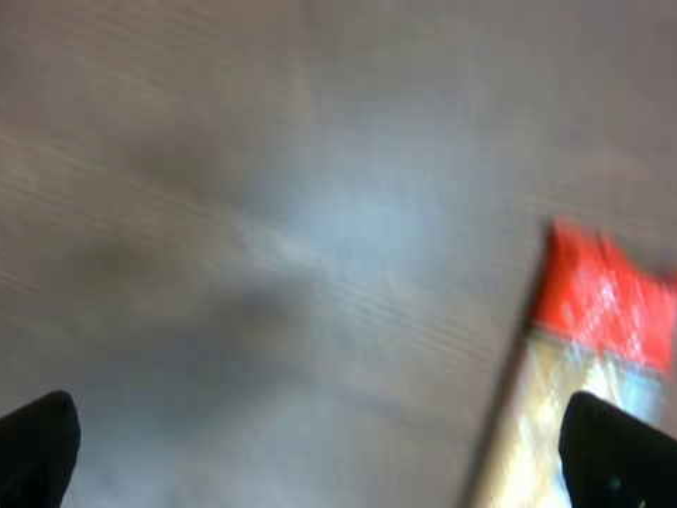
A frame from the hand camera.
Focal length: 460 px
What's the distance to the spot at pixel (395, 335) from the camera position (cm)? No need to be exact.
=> Roughly 27 cm.
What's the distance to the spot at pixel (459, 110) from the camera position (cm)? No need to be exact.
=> Roughly 28 cm.
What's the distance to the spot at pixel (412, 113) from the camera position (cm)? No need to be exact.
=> Roughly 27 cm.
